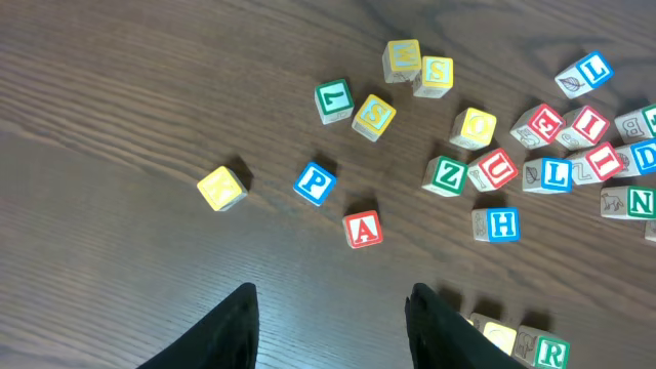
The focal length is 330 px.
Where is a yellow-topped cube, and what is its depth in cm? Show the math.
Position in the image: (434, 81)
Opposite edges: (433, 56), (433, 97)
Apparent size = 97 − 56 = 41 px
True size ≈ 3.9 cm
Distance from the camera = focal length × true size / apparent size = 330 × 3.9 / 41 = 31.4 cm
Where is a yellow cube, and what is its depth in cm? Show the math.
Position in the image: (221, 189)
Opposite edges: (210, 173), (233, 204)
Apparent size = √((233 − 210)² + (204 − 173)²) = 39 px
True size ≈ 3.5 cm
Distance from the camera = focal length × true size / apparent size = 330 × 3.5 / 39 = 29.6 cm
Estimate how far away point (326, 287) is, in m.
0.325
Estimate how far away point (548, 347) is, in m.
0.300
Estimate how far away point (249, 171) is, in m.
0.332
